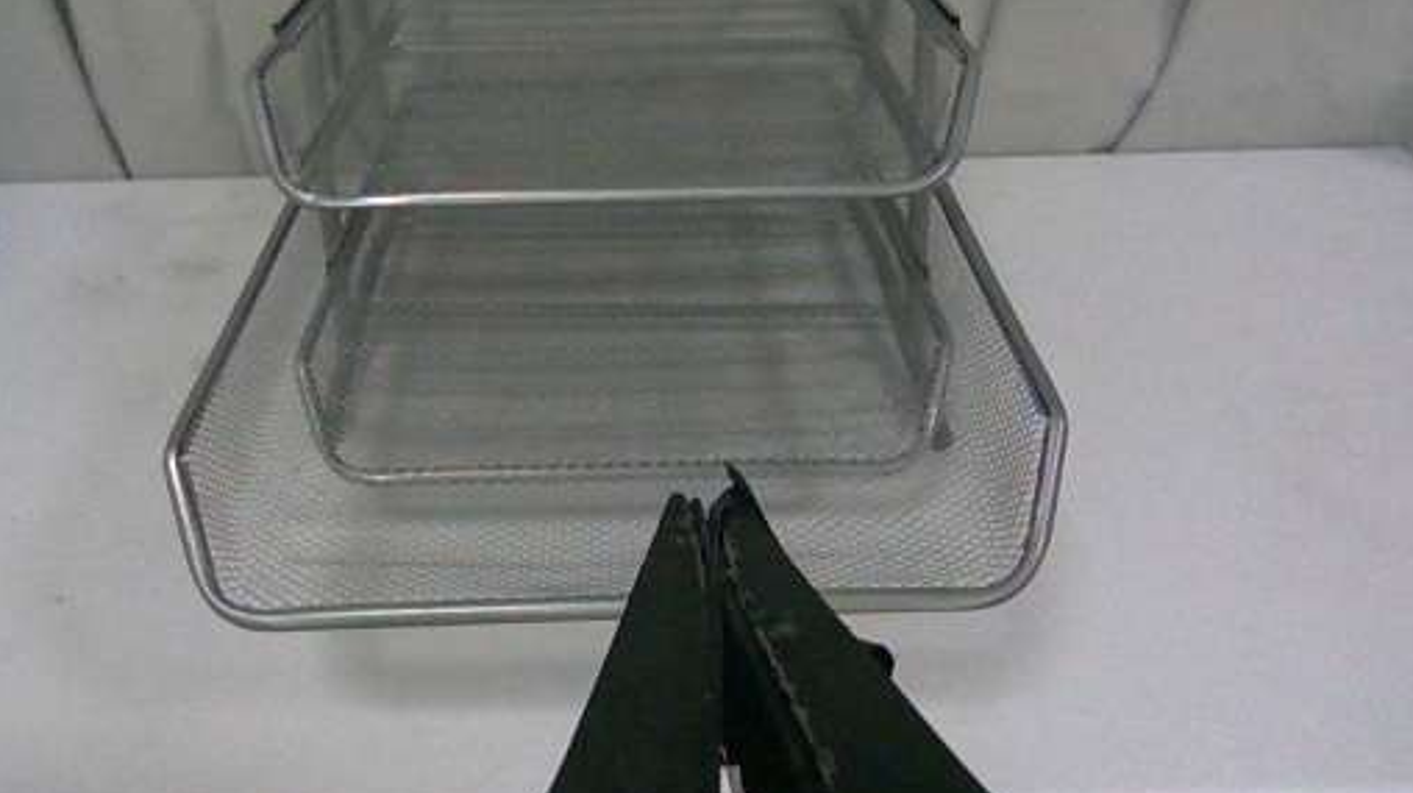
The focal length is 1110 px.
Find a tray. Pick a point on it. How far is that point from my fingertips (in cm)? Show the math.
Where the fingertips would meet: pixel (655, 515), depth ≈ 10.0 cm
Tray: pixel (719, 43), depth ≈ 69.2 cm
Forward = object depth - fingertip depth = 69.2 - 10.0 = 59.2 cm
Right of the fingertips ≈ 8.6 cm
Down from the fingertips ≈ -16.2 cm
Distance = √(forward² + right² + down²) = √(59.2² + 8.6² + (-16.2)²) = 62.0 cm
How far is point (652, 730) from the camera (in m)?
0.07
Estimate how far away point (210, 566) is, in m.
0.30
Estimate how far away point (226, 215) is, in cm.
69.8
